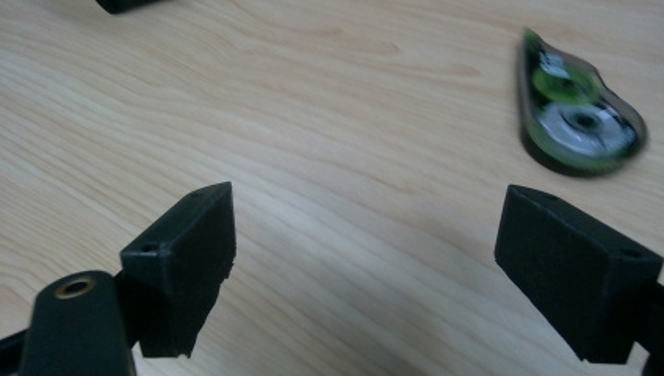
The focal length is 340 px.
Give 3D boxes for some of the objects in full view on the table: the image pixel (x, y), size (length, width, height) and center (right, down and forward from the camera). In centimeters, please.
1. black plastic object: [169, 281]; [4.9, 1.3, 6.3]; [-3.9, 2.6, 10.4] cm

